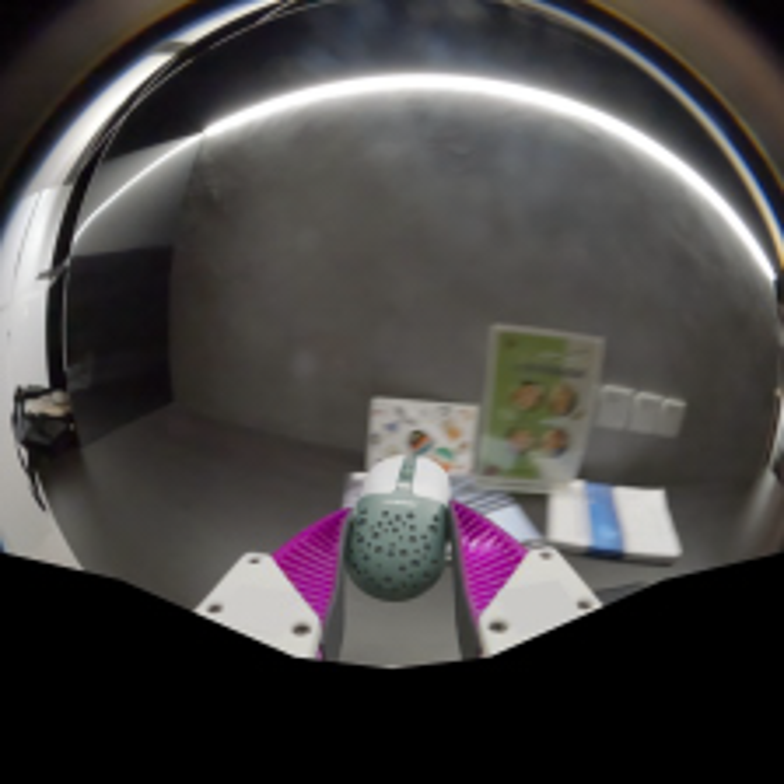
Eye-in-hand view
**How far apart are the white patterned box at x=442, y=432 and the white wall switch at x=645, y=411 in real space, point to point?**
Roughly 0.495 m.

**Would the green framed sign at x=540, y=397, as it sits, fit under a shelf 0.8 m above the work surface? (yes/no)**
Yes.

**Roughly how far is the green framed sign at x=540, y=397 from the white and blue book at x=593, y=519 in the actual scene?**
Roughly 0.256 m.

